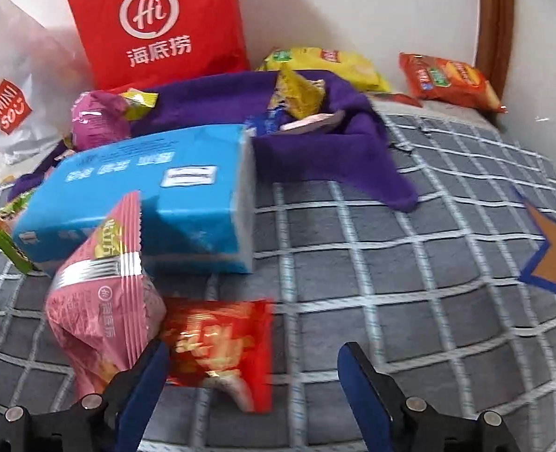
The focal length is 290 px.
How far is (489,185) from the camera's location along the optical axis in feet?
0.719

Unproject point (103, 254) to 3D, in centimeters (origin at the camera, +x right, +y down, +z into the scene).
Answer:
(-7.2, 1.0, 10.3)

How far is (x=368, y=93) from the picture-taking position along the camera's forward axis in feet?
1.226

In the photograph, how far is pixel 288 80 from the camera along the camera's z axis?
0.246m

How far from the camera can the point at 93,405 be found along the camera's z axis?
0.056 m

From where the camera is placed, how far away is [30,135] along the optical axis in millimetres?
334

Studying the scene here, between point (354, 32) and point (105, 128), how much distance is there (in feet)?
1.441

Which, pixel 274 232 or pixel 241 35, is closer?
pixel 274 232

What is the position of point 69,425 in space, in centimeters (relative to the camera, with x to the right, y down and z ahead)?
(-5.4, 4.9, 4.6)

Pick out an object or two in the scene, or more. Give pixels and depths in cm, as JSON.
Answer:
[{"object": "blue tissue pack", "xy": [149, 201], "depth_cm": 12.8}, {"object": "red packet", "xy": [222, 355], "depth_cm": 10.4}, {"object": "pink bag", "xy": [103, 313], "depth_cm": 9.3}]

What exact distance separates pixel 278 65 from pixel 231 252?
1.077 feet

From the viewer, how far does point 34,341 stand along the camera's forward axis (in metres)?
0.128

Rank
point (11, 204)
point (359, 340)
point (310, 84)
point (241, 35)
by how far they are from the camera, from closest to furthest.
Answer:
point (359, 340)
point (11, 204)
point (310, 84)
point (241, 35)

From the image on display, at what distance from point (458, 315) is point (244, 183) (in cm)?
14.1

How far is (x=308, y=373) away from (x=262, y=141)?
151 mm

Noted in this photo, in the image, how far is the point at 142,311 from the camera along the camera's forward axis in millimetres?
99

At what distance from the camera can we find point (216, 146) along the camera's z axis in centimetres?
15.4

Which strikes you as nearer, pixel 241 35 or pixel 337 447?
pixel 337 447
